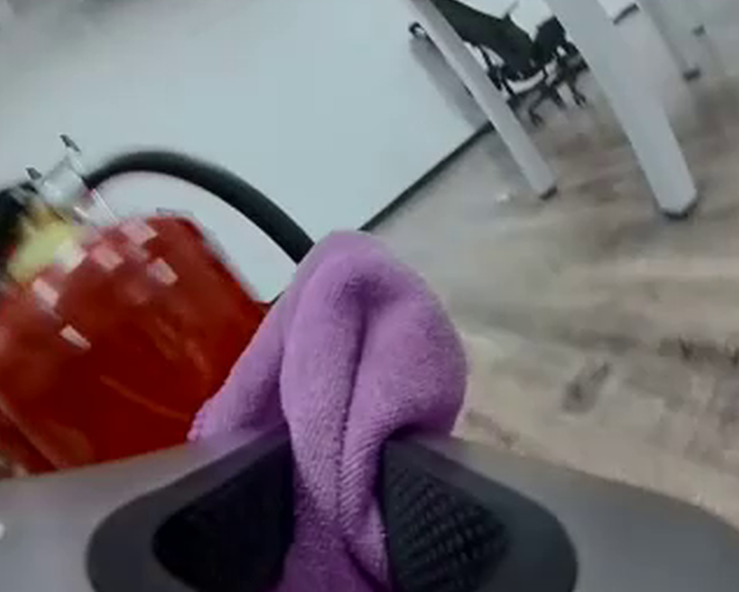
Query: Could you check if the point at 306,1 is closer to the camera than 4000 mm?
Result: Yes.
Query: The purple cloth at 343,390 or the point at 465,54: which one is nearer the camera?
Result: The purple cloth at 343,390.
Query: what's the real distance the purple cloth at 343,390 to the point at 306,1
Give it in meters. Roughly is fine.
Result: About 3.38 m.
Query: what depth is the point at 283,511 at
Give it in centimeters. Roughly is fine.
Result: About 10 cm.
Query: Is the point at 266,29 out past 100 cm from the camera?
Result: Yes.
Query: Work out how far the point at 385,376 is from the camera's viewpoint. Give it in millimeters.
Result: About 98 mm.
